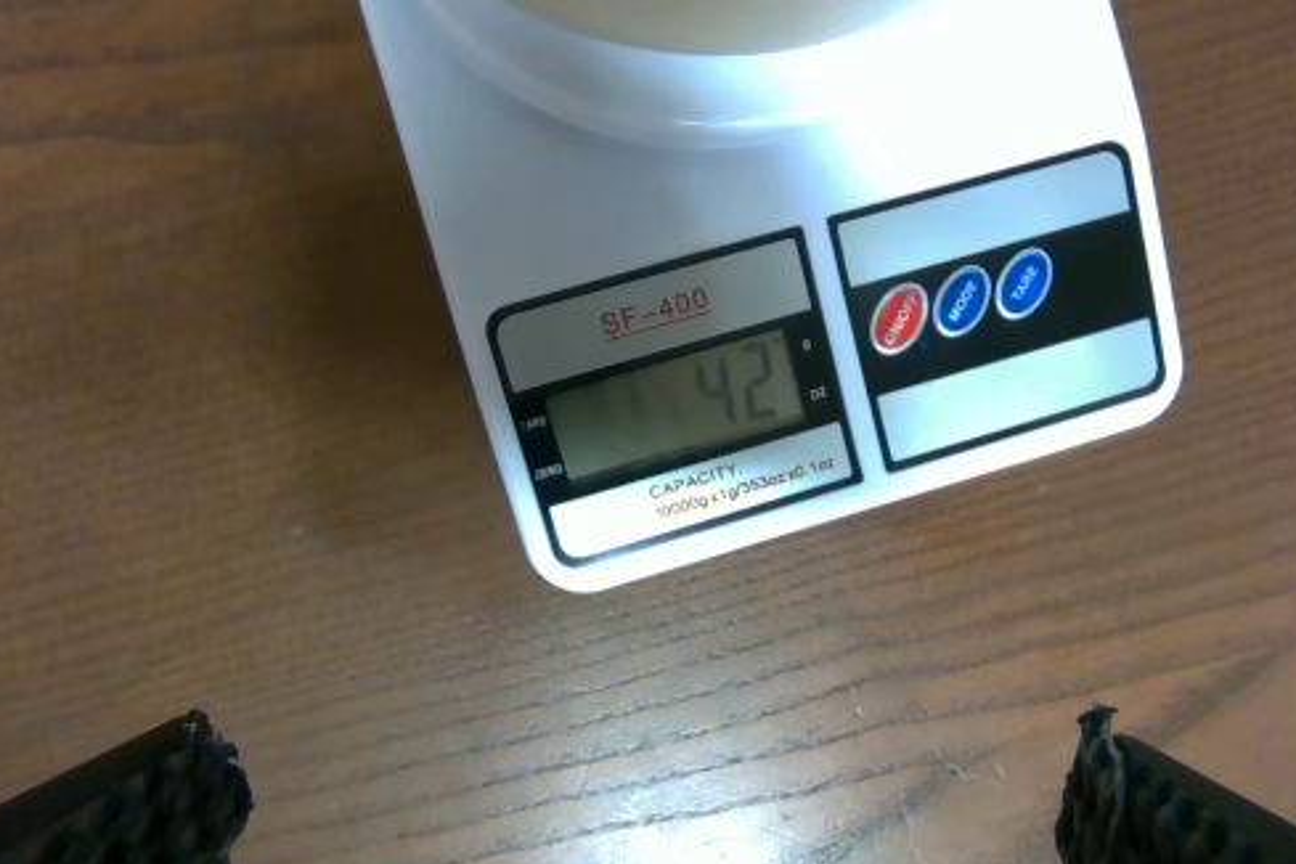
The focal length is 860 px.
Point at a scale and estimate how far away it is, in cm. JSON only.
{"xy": [801, 253], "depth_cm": 17.6}
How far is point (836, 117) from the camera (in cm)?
17.5
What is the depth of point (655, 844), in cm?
19.6
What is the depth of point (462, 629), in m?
0.191
